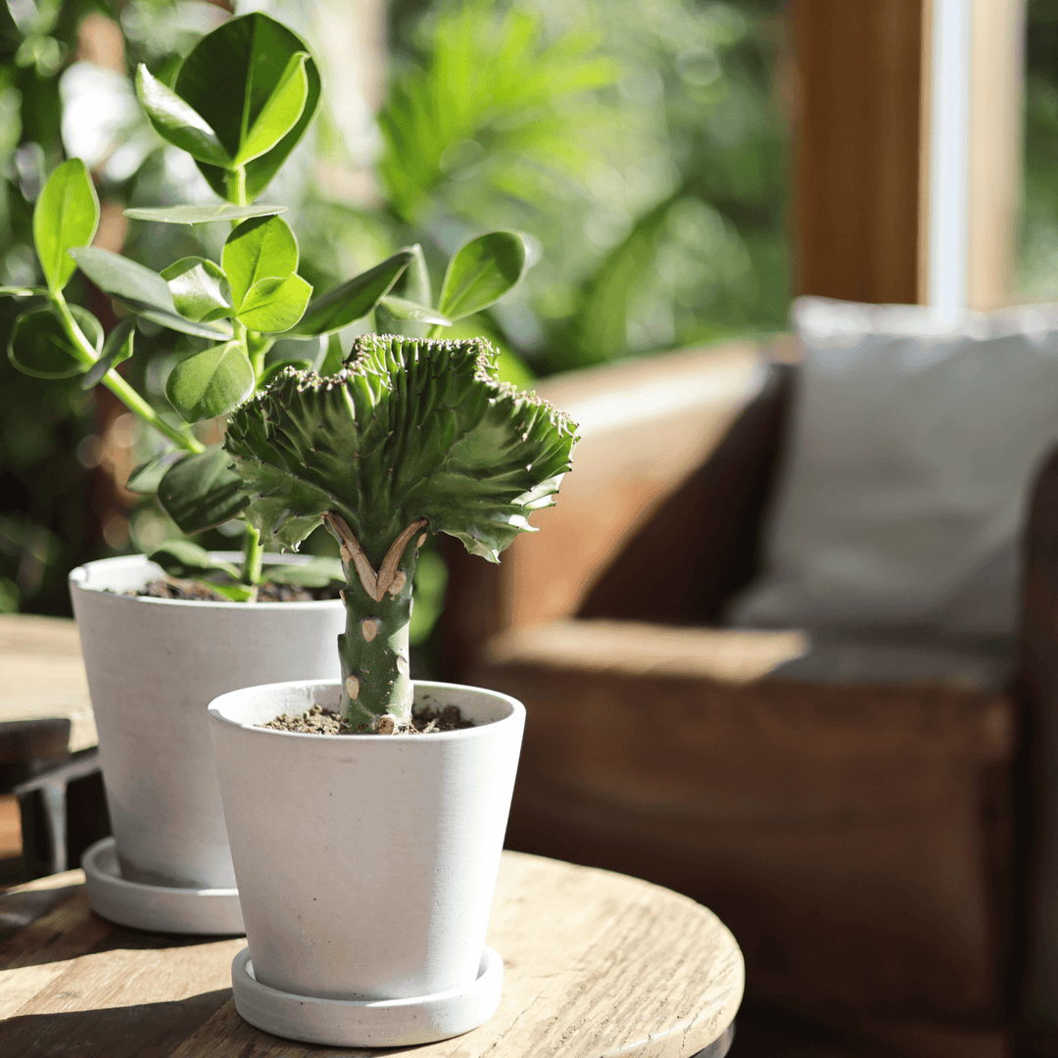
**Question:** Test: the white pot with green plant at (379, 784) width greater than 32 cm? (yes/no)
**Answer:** no

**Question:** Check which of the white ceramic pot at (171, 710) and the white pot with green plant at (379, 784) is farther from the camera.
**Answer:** white ceramic pot

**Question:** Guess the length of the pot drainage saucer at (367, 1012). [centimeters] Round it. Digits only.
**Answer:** 11

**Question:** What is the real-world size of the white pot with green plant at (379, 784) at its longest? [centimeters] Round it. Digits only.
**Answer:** 30

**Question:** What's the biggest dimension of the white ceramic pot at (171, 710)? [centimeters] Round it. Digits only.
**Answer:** 18

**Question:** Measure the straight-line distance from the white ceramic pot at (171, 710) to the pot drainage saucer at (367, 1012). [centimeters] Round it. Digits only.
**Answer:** 19

